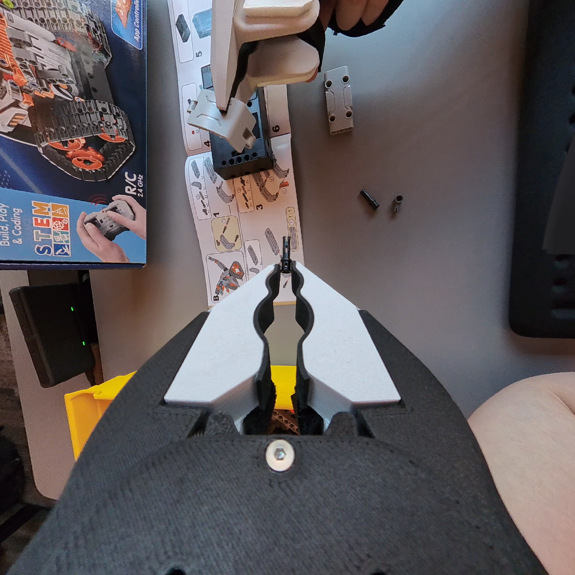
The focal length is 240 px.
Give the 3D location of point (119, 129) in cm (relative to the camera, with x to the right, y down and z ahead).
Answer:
(-17.0, -15.9, 24.3)

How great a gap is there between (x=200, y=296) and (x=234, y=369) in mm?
250

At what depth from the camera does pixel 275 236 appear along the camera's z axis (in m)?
0.271

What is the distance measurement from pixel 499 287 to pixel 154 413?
0.969ft

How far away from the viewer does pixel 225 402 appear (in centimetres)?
6.5

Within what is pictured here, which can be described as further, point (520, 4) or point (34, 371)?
point (34, 371)

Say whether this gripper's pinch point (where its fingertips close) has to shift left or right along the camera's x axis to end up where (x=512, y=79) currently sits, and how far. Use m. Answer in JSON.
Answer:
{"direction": "right", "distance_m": 0.197}

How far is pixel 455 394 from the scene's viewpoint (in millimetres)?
253

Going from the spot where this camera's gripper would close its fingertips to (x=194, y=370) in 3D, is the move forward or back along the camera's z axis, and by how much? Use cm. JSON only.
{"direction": "back", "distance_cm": 8.0}

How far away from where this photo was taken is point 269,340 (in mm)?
291

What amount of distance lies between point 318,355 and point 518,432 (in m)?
0.232

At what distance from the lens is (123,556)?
0.038 meters

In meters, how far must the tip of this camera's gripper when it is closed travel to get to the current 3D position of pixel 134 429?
0.112

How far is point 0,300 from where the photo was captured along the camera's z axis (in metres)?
1.370

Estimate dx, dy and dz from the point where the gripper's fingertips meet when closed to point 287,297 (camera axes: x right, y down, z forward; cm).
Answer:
(0.0, 2.6, 12.6)

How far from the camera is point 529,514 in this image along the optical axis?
0.567 ft

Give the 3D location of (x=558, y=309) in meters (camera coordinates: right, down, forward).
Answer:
(0.235, 0.019, 0.209)

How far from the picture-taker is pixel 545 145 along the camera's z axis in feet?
0.647

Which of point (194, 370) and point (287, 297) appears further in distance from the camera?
point (287, 297)

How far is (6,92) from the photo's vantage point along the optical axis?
0.188 meters

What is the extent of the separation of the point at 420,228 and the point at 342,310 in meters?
0.195

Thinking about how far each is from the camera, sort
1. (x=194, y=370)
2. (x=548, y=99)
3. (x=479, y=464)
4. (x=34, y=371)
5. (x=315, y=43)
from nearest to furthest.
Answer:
(x=479, y=464) → (x=194, y=370) → (x=315, y=43) → (x=548, y=99) → (x=34, y=371)

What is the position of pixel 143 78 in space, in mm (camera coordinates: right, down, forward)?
(-150, -218, 251)

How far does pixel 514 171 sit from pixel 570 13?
10.8 cm

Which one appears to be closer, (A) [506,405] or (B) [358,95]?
(A) [506,405]

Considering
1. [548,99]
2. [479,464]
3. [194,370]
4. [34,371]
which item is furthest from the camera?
[34,371]

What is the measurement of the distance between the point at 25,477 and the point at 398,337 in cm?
246.6
